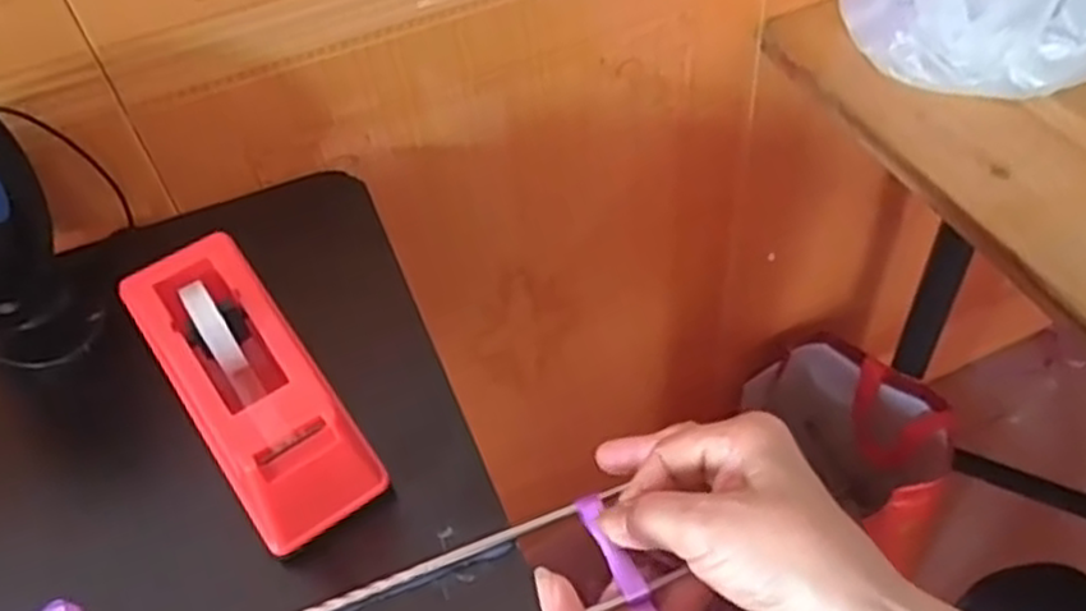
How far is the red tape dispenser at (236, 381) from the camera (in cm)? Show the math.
Opposite edges: (172, 252), (336, 524)
True size: about 15.3 cm
Apparent size = sqrt((336 - 172)^2 + (524 - 252)^2) = 318 px
Focal length: about 890 px
Depth = focal length * true size / apparent size = 890 * 15.3 / 318 = 42.8 cm
